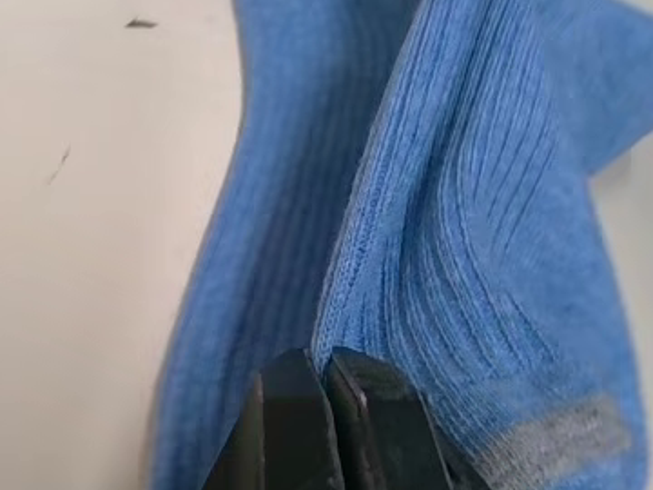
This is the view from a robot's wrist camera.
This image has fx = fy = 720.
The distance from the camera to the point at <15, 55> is 6 in.
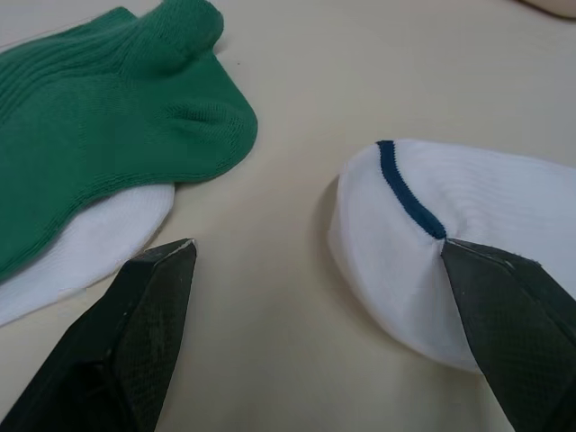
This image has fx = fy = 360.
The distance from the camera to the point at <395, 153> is 5 in.
